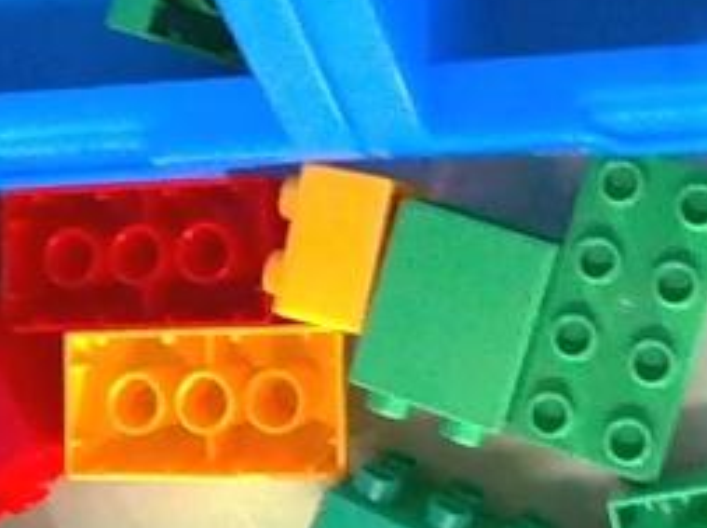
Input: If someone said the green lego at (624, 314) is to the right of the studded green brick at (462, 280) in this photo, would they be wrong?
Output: no
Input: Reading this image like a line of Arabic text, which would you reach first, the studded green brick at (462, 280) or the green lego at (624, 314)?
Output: the green lego
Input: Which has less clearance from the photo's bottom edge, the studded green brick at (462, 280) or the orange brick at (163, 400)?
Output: the orange brick
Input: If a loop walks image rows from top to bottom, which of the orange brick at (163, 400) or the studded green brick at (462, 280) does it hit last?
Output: the orange brick
